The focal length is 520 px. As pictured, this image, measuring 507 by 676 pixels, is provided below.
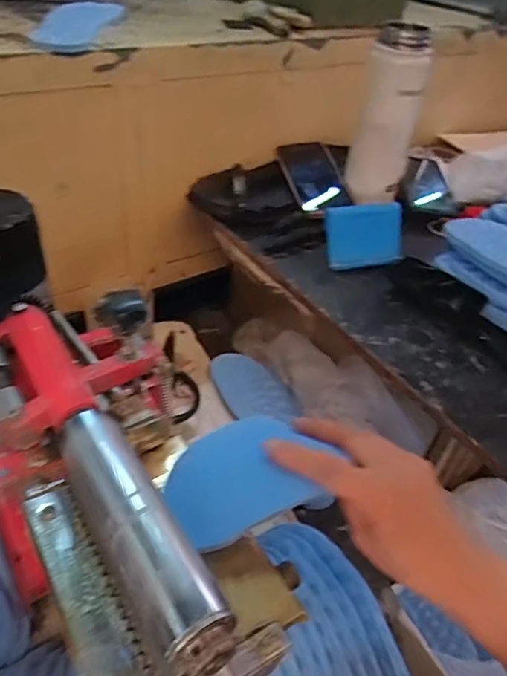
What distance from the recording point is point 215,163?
2.408ft

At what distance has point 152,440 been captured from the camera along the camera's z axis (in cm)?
38.1

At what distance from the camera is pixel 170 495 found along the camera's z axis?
35.1cm

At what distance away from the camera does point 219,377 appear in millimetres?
713

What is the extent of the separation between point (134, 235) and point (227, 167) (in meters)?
0.164

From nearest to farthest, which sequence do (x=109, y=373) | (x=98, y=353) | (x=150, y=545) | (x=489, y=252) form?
(x=150, y=545) → (x=109, y=373) → (x=98, y=353) → (x=489, y=252)

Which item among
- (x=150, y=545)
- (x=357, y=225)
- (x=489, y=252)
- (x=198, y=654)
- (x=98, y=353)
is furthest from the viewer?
(x=357, y=225)

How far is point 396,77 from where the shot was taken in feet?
1.997

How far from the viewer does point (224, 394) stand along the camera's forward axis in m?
0.700

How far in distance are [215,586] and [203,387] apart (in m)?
0.450

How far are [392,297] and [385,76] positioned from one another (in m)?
0.262

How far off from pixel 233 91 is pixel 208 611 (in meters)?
0.636

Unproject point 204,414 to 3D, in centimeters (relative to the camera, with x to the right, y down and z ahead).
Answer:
(-6.2, 9.9, 66.7)

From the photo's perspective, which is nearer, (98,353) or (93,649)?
(93,649)

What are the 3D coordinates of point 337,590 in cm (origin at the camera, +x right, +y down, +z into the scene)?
(7.6, 22.8, 47.0)

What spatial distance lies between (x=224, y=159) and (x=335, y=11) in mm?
298

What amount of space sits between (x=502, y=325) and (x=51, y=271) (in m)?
0.558

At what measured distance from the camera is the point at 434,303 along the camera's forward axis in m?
0.579

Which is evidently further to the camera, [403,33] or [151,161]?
[151,161]

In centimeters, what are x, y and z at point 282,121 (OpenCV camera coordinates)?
(4.3, -31.4, 75.5)

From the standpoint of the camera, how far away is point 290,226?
26.73 inches

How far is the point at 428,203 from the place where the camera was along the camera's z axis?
2.530ft

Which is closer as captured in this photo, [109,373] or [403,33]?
[109,373]
